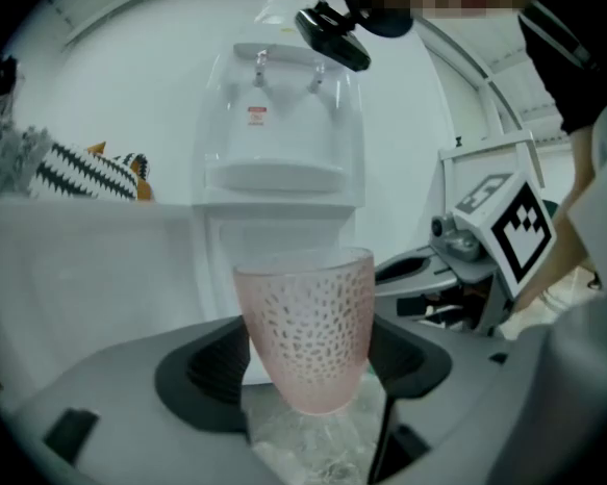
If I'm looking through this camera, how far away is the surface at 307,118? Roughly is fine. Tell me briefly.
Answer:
Around 24 cm.
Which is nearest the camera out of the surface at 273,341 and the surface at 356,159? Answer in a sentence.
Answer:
The surface at 273,341 is the nearer one.
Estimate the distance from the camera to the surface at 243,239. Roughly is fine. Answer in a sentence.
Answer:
It's roughly 29 cm from the lens.
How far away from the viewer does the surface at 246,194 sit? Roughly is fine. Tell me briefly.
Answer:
23 cm, roughly.
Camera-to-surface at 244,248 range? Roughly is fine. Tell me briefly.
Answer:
Maybe 29 cm.
